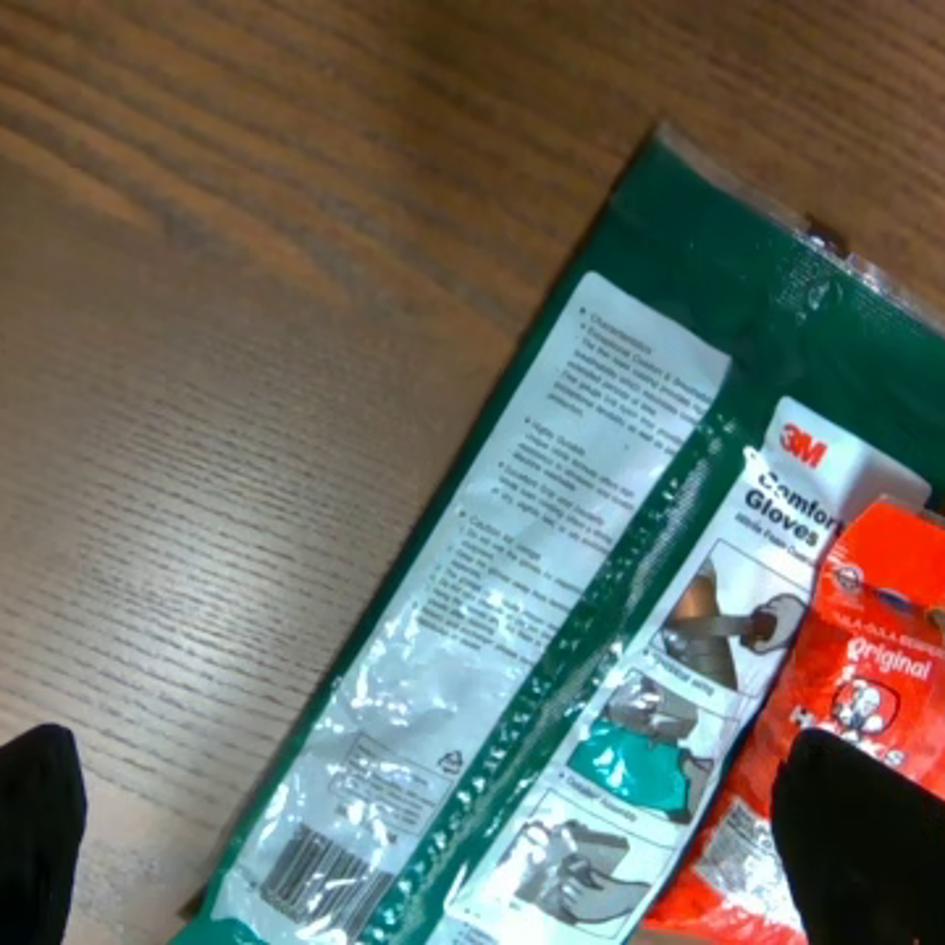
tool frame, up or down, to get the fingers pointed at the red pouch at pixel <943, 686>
down

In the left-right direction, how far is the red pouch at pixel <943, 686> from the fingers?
right 153 millimeters

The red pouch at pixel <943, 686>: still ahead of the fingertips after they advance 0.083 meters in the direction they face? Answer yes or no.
yes

